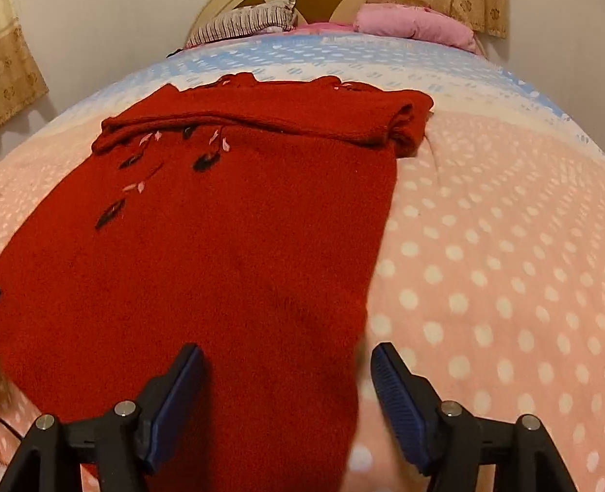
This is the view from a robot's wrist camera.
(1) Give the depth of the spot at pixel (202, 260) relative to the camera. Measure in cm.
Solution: Somewhere near 14.9 centimeters.
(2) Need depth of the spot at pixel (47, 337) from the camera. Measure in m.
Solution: About 0.119 meters.
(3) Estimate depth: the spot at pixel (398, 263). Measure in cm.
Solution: Around 14.5 centimeters.
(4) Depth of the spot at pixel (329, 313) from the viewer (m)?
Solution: About 0.120 meters.
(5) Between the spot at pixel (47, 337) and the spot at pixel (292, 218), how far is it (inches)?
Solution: Close to 6.3 inches.
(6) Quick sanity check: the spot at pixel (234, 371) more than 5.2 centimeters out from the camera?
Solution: Yes
